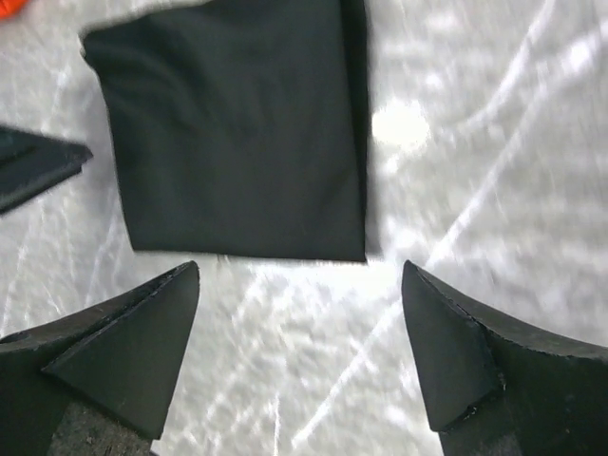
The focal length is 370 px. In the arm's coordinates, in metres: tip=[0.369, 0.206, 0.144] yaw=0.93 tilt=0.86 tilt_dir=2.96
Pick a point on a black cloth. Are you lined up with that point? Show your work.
Black cloth: at (237, 102)
Spot straight below the gripper: (389, 231)
Error right in the picture ~ -0.113 m
Error up in the picture ~ 0.095 m
Picture right, in the arm's axes = (cos(yaw), sin(yaw)) = (cos(0.93), sin(0.93)) = (0.598, 0.802)
Picture up, in the arm's axes = (-sin(yaw), cos(yaw)) = (-0.802, 0.598)
Move = error right * picture right + error up * picture up = -0.113 * (0.598, 0.802) + 0.095 * (-0.802, 0.598) = (-0.144, -0.034) m
New position = tip + move = (0.369, 0.206) + (-0.144, -0.034) = (0.225, 0.172) m
Distance to move = sqrt((-0.144)**2 + (-0.034)**2) = 0.148 m
Lined up (within 0.02 m)? 0.148 >= 0.02, so no
